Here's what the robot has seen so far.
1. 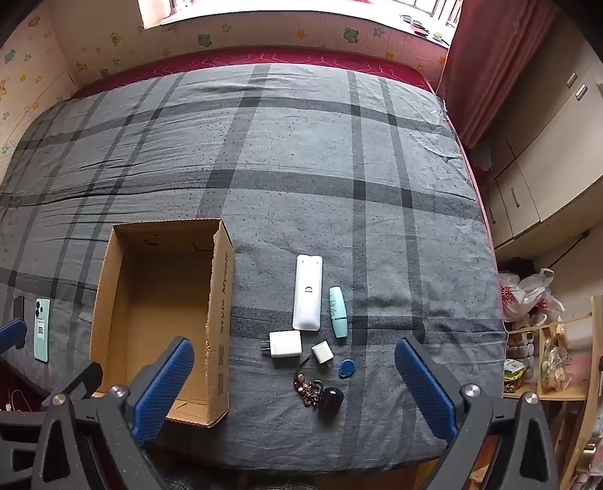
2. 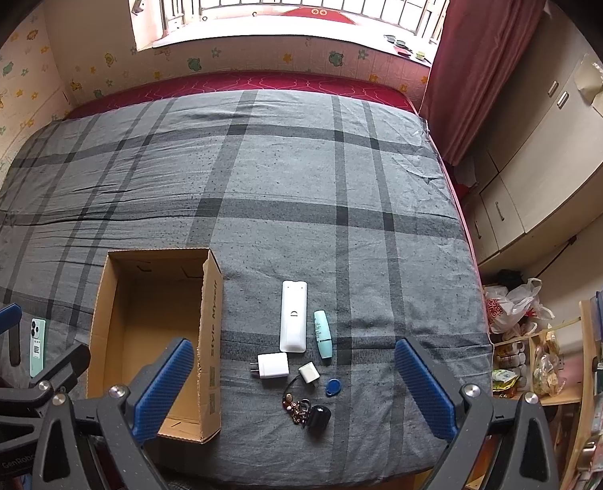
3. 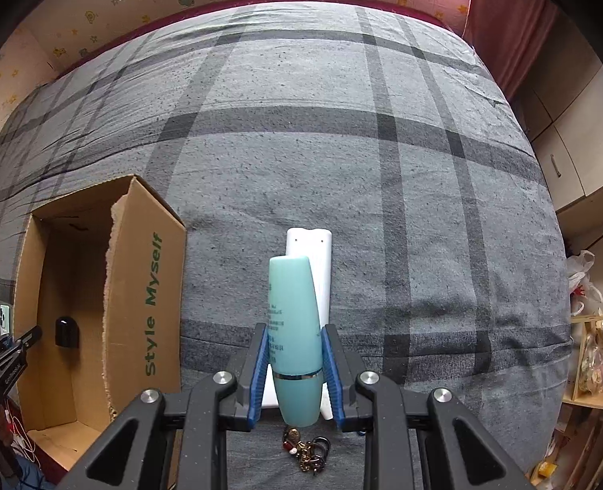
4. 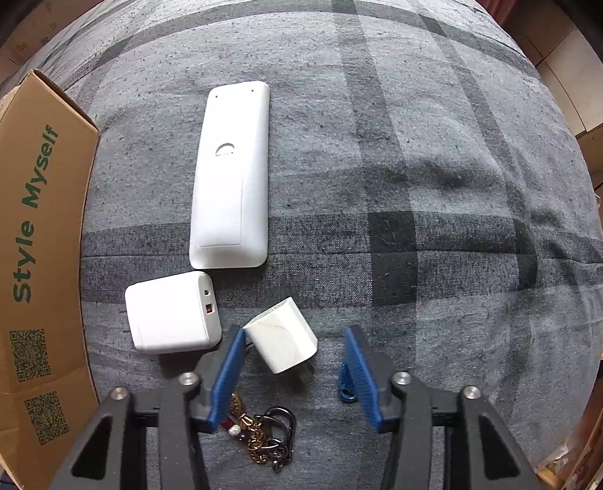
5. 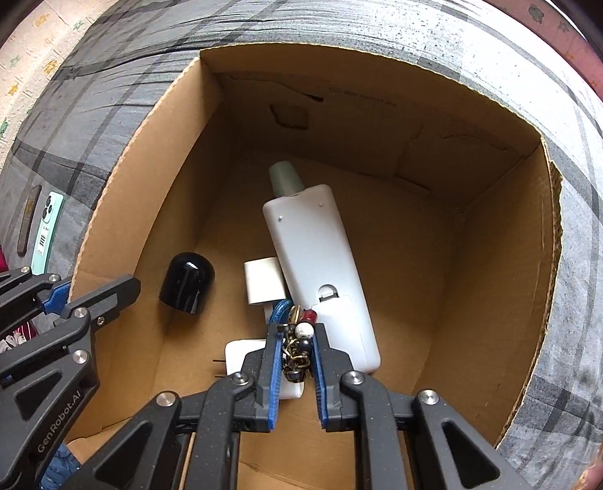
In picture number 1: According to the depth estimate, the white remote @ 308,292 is 41.2 centimetres from the camera.
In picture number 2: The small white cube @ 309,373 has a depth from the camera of 37.0 centimetres.
